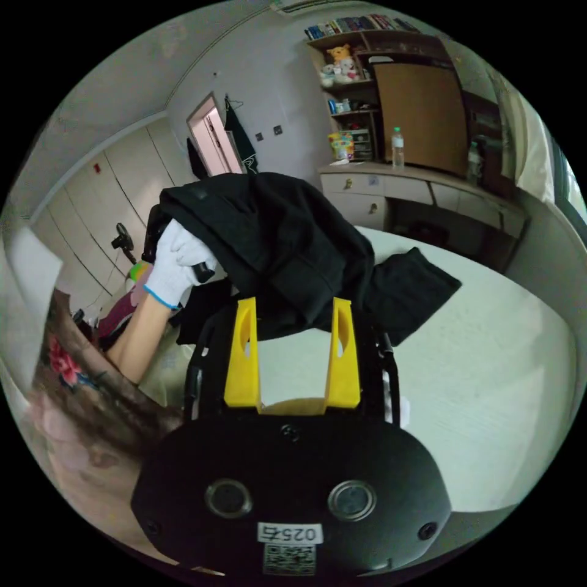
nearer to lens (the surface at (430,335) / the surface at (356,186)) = The surface at (430,335)
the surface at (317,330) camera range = 29.2 cm
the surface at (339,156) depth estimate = 111.9 cm
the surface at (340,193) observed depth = 113.7 cm
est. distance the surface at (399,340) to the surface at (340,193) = 128.1 cm
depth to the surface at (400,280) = 29.6 cm
